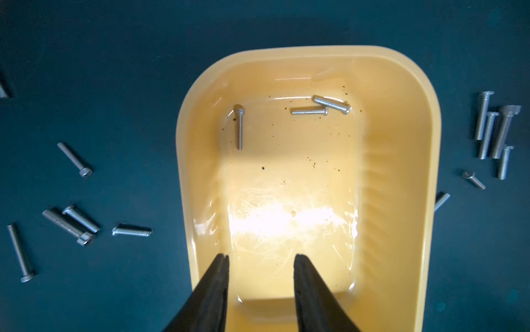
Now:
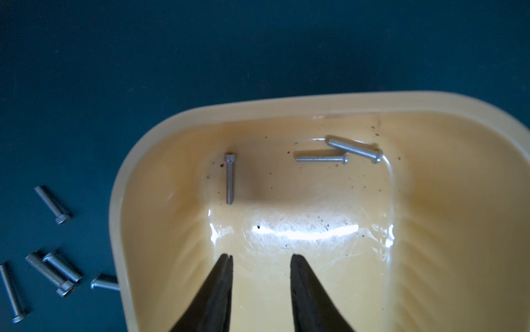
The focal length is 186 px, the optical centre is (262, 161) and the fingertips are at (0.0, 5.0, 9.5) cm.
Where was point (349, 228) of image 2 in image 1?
[328, 165]
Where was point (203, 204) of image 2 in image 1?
[219, 151]
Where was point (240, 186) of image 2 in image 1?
[248, 136]
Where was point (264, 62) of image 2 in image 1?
[267, 40]
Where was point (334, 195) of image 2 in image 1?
[318, 140]
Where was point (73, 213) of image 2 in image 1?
[94, 168]
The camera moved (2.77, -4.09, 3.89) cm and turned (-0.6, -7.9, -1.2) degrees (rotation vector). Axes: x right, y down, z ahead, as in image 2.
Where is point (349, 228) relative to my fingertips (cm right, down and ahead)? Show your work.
Match in image 1: (328, 165)
Lens distortion: small
Without the rotation = (328, 165) rotated by (0.6, 7.9, 1.2) degrees = (358, 165)
Shift in y = 165 - 228 = -63 px
Pixels from centre = 165 - 161 = 4 px
Depth = (focal length * move down - pixels from centre * move ahead) / shift = (186 * (-4.09) - 4 * 3.89) / (-63) = (-760.74 - 15.56) / (-63) = -776.3 / (-63) = 12.3 cm
Right of the camera ≈ 5.7 cm
Down from the camera ≈ 4.1 cm
From the fingertips = (right, down, depth) - fingertips = (5.7, 4.1, 12.3) - (0.0, 5.0, 9.5) = (5.7, -0.9, 2.8) cm
Between the fingers? no
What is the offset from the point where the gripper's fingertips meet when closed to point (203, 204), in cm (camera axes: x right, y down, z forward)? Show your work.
Match in image 1: (219, 151)
Lens distortion: small
Without the rotation = (219, 151) rotated by (0.6, 7.9, 1.2) degrees = (246, 149)
Shift in y = 149 - 204 = -55 px
Pixels from centre = 149 - 161 = -12 px
Depth = (focal length * move down - pixels from centre * move ahead) / shift = (186 * (-4.09) - (-12) * 3.89) / (-55) = (-760.74 - (-46.68)) / (-55) = -714.06 / (-55) = 13.0 cm
Right of the camera ≈ -4.2 cm
Down from the camera ≈ 2.8 cm
From the fingertips = (right, down, depth) - fingertips = (-4.2, 2.8, 13.0) - (0.0, 5.0, 9.5) = (-4.2, -2.2, 3.5) cm
Between the fingers? no
